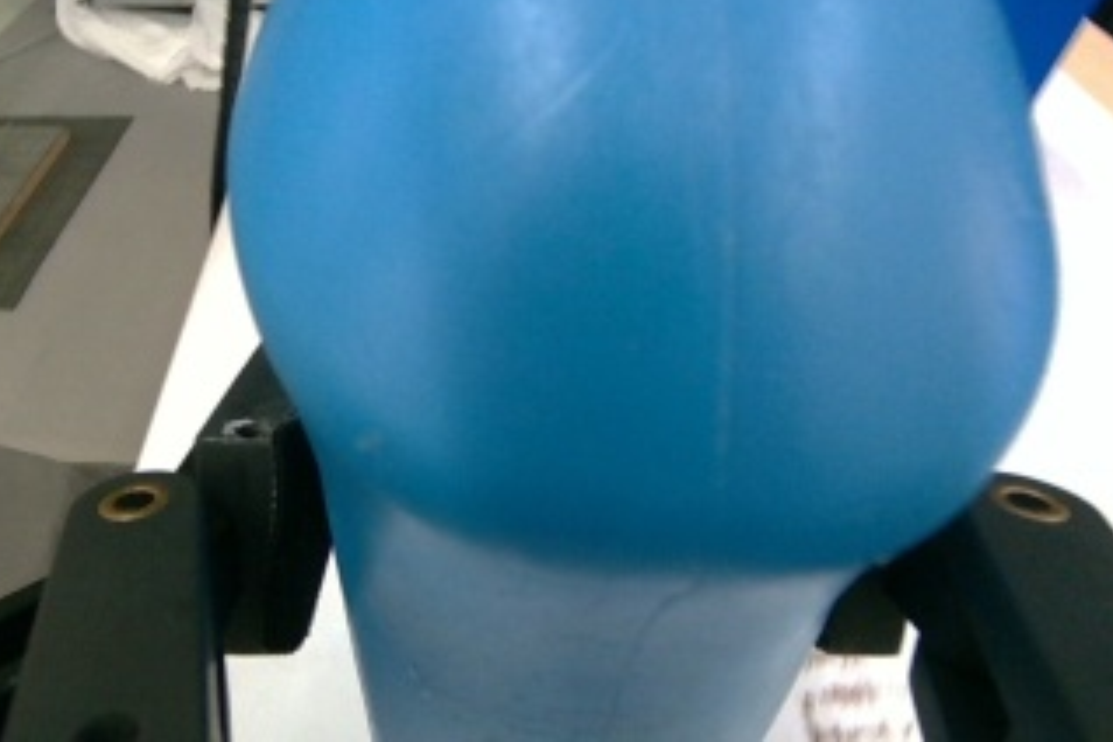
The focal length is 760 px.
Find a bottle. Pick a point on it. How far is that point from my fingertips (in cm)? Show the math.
Where the fingertips would meet: at (520, 365), depth ≈ 11.2 cm
Bottle: at (645, 243), depth ≈ 4.9 cm
Forward = object depth − fingertip depth = 4.9 − 11.2 = -6.3 cm
Right of the fingertips ≈ 0.3 cm
Down from the fingertips ≈ -1.2 cm
Distance = √(forward² + right² + down²) = √((-6.3)² + 0.3² + (-1.2)²) = 6.4 cm
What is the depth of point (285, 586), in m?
0.079
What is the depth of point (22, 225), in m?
1.427
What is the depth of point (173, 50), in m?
1.773
